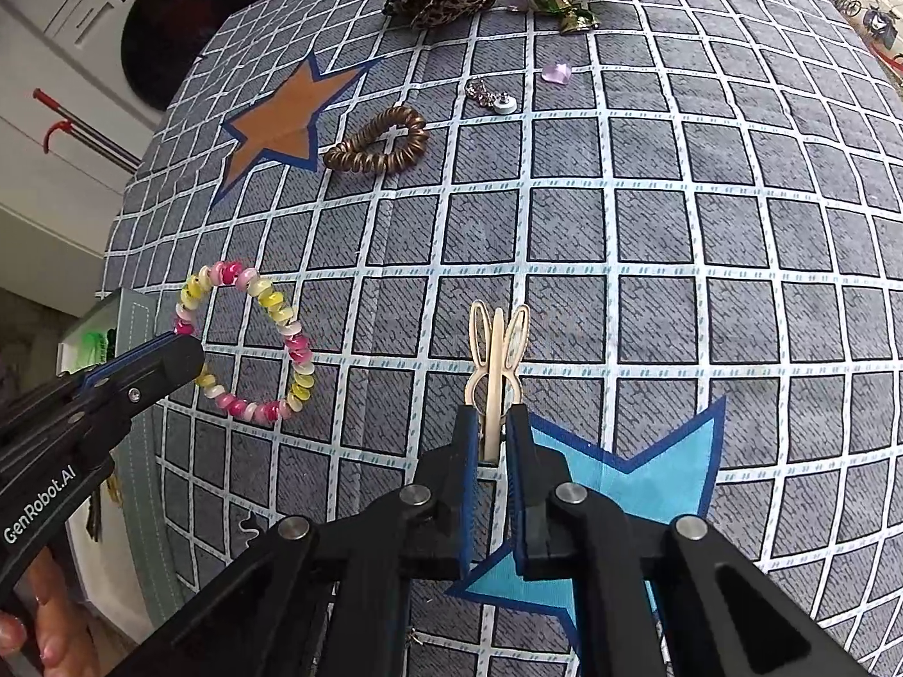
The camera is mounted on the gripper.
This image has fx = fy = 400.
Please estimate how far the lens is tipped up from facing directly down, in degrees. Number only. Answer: 21
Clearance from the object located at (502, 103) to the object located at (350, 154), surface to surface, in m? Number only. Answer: 0.03
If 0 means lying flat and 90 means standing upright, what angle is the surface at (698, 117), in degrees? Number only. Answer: 0
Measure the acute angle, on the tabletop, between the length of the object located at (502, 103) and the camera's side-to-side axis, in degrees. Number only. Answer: 50
